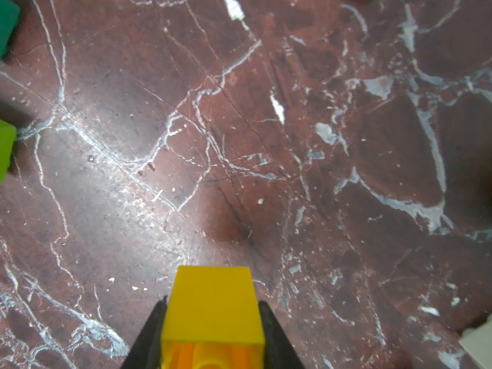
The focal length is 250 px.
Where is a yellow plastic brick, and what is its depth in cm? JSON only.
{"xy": [212, 329], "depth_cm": 7.6}
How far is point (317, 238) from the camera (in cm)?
14.2
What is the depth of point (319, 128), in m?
0.129
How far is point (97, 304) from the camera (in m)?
0.161
